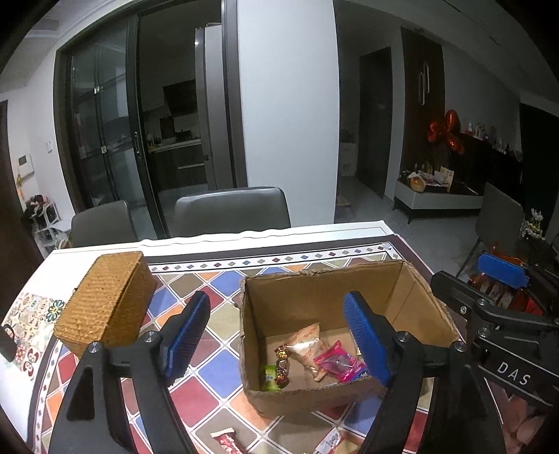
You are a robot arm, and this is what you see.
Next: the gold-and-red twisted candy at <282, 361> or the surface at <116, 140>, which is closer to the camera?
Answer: That's the gold-and-red twisted candy at <282, 361>.
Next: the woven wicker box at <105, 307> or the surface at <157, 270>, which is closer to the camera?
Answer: That's the woven wicker box at <105, 307>.
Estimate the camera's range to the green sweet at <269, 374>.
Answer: The green sweet at <269, 374> sits about 26.1 cm away.
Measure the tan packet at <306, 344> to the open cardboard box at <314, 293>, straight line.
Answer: I'd say 7.8 cm.
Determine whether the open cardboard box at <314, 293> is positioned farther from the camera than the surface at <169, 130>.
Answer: no
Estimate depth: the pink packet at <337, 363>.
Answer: Estimated at 25.9 cm.
